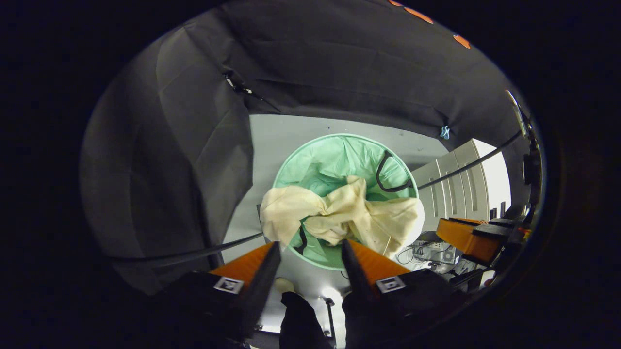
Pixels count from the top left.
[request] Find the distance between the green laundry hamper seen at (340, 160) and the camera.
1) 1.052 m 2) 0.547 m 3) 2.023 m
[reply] 2
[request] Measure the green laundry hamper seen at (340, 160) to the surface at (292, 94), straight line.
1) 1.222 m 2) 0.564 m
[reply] 2
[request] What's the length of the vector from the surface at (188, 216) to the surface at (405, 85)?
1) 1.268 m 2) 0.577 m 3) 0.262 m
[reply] 1
